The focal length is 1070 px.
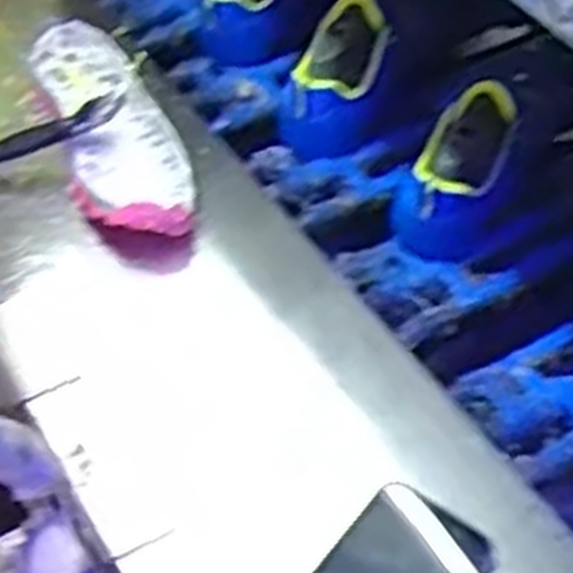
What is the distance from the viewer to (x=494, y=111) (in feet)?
2.765

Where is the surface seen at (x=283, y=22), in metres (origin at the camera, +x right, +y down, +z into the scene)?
(-0.003, -0.245, 1.020)

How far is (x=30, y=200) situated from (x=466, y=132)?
1.135ft

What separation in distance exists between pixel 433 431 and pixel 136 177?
1.057 ft

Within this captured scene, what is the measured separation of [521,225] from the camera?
0.893 metres

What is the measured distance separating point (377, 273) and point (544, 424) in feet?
0.593

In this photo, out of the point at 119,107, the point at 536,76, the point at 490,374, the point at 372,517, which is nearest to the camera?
the point at 372,517

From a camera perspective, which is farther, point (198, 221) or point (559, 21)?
point (559, 21)

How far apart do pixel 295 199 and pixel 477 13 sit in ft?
1.942

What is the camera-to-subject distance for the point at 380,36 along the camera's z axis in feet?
3.016

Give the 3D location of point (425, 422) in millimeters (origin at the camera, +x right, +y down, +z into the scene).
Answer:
(91, 89, 699)

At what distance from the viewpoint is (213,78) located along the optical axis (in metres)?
1.042

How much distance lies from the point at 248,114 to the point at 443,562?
52.9 cm

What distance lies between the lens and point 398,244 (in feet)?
2.898

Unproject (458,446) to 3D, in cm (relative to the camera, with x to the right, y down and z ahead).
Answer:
(11.1, 10.3, 68.9)

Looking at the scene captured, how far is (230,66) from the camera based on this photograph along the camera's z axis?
104.2 centimetres

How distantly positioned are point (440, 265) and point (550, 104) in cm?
22.3

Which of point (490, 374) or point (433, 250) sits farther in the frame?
point (433, 250)

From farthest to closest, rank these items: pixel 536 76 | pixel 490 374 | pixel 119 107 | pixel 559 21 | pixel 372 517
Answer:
pixel 559 21
pixel 536 76
pixel 119 107
pixel 490 374
pixel 372 517

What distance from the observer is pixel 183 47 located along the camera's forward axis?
3.589 feet

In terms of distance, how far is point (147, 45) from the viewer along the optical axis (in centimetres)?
110.7

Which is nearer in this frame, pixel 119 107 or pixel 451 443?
pixel 451 443

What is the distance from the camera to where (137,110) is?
2.896 ft
